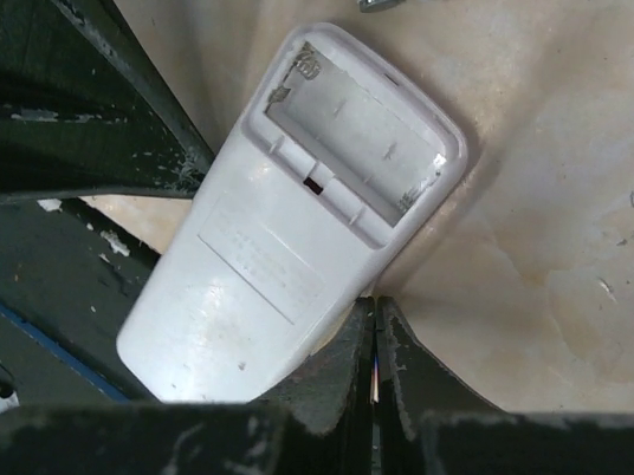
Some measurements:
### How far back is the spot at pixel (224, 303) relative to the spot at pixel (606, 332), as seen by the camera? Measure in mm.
32

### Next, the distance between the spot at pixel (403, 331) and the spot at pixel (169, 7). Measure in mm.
115

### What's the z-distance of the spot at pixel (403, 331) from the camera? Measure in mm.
112

